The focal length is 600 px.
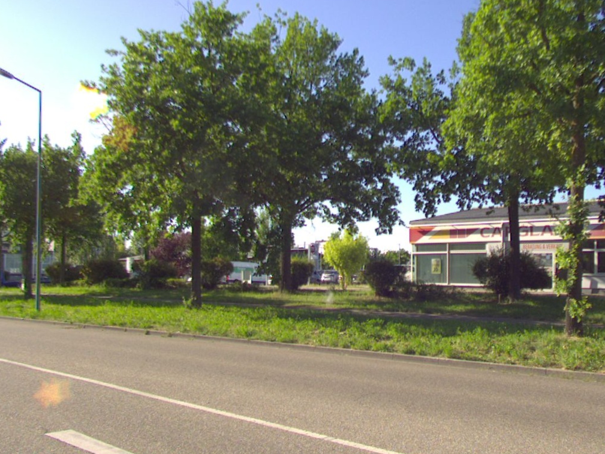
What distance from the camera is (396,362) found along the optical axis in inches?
444

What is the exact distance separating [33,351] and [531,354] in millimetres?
9912

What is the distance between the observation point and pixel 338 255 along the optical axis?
40.0 meters

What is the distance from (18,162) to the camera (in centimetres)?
2752

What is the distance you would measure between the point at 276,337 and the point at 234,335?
4.18 feet

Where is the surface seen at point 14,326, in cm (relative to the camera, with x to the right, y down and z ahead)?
(-920, 313, 1980)

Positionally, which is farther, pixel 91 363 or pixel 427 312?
pixel 427 312

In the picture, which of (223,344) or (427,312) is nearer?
(223,344)

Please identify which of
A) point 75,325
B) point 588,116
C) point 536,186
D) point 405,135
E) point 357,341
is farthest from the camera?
point 405,135

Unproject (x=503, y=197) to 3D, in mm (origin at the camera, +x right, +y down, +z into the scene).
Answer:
(6211, -870, 18041)

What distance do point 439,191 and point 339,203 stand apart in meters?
5.31

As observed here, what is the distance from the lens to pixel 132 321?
713 inches

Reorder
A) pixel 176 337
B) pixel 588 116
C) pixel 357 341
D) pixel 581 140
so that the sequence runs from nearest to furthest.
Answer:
pixel 588 116 < pixel 581 140 < pixel 357 341 < pixel 176 337

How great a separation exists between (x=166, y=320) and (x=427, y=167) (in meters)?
9.92

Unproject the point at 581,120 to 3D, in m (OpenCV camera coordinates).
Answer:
(5.07, -1.87, 10.63)

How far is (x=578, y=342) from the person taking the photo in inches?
423

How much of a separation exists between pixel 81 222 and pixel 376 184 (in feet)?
90.5

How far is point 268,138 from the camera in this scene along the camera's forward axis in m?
19.8

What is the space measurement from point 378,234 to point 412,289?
16.6ft

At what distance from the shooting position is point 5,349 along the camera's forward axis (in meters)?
12.9

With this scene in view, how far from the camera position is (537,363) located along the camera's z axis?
9843 mm

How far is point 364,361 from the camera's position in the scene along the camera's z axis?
1131cm

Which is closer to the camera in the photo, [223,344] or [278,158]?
[223,344]
